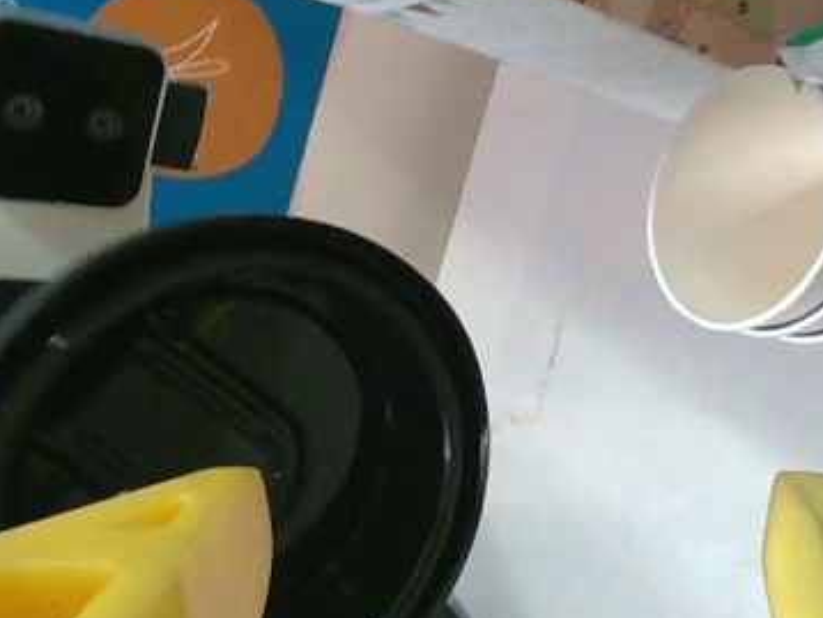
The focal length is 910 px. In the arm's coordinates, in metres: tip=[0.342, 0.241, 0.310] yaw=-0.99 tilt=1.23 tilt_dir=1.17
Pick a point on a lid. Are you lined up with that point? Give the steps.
Lid: pixel (237, 398)
Spot straight below the gripper: right of the image
Offset right in the image ≈ -0.068 m
Offset up in the image ≈ 0.023 m
Image right, in the arm's axes = (cos(yaw), sin(yaw)) = (cos(-0.99), sin(-0.99)) = (0.549, -0.836)
Image up, in the arm's axes = (-sin(yaw), cos(yaw)) = (0.836, 0.549)
Move = offset right * image right + offset up * image up = -0.068 * (0.549, -0.836) + 0.023 * (0.836, 0.549) = (-0.018, 0.069) m
New position = tip + move = (0.342, 0.241) + (-0.018, 0.069) = (0.324, 0.310) m
Length of the move = sqrt((-0.018)^2 + 0.069^2) = 0.071 m
Lined up (within 0.02 m)? 0.071 >= 0.02, so no
